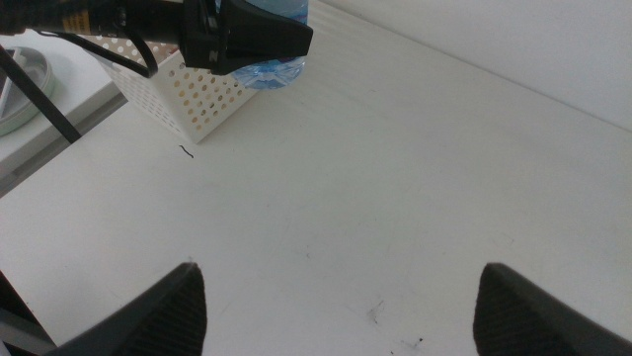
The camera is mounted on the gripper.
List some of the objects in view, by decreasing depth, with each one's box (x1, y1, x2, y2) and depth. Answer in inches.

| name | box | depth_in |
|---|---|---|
| grey round container | [0, 47, 55, 135] | 25.4 |
| white perforated basket | [86, 37, 257, 143] | 21.8 |

